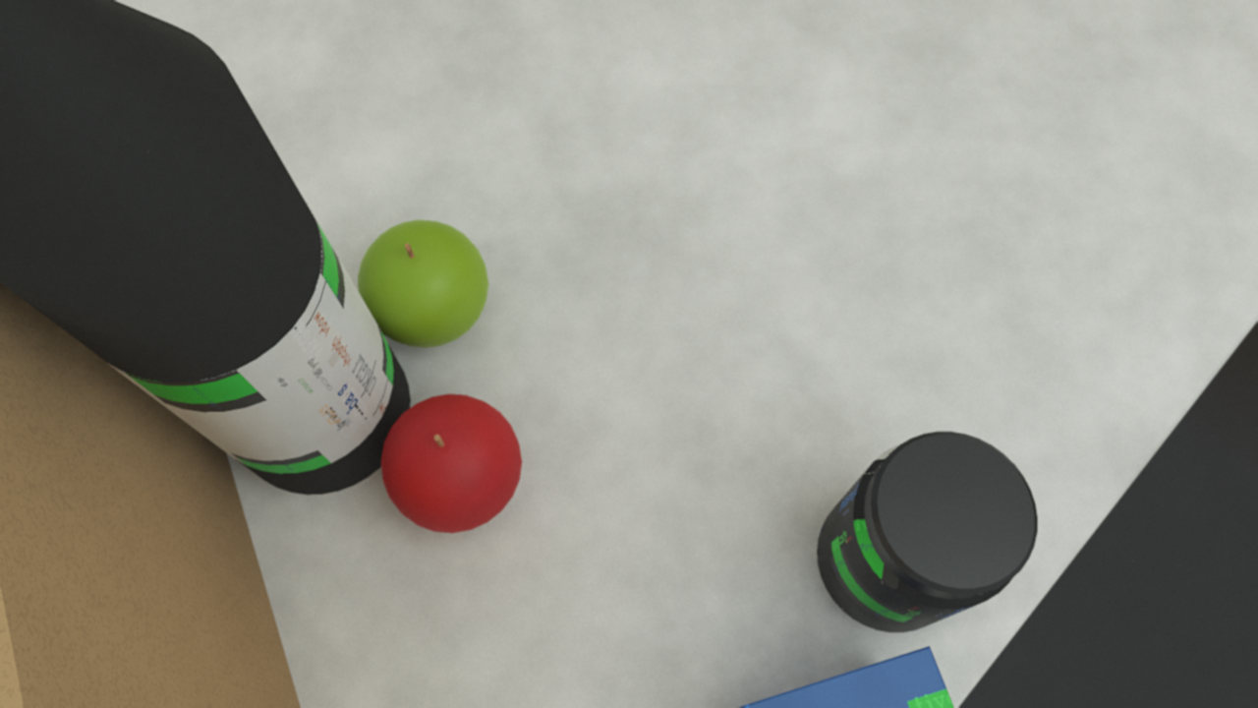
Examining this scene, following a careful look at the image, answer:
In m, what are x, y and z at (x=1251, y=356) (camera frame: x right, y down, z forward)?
(0.859, 0.003, 1.348)

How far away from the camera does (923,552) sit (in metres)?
0.358

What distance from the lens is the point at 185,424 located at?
0.434 metres

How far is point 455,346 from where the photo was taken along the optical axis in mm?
502

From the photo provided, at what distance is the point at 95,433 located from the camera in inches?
13.12

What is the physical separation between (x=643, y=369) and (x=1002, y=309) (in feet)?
0.628

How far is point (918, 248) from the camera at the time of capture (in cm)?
52.5

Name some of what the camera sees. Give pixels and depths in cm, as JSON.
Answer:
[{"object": "jar", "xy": [927, 533], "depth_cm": 36.1}]

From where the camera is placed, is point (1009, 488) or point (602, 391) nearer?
point (1009, 488)

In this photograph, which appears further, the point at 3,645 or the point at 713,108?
the point at 713,108

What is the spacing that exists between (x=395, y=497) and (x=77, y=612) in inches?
6.54

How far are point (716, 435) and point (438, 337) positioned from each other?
0.473ft

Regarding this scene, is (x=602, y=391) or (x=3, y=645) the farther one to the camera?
(x=602, y=391)

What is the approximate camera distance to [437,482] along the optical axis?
0.419 metres

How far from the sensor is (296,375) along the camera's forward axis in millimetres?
358

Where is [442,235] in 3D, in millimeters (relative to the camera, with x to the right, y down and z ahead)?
(-89, -56, 466)

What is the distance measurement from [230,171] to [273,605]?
0.254m

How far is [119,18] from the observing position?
0.249 metres
